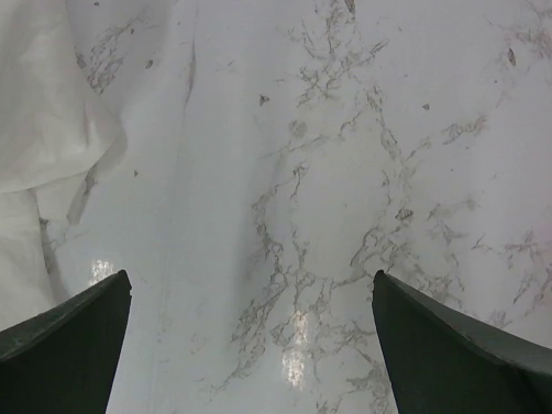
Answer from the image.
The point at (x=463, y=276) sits 30.2 centimeters from the camera.
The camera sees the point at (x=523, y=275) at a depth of 30.8 centimeters.
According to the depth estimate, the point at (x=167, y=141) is 29.5 centimeters from the camera.
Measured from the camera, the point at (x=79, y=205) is 28.1 centimeters away.
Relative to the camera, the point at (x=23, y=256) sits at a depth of 27.1 centimeters.
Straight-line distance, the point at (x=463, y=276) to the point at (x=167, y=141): 22.5 centimeters.
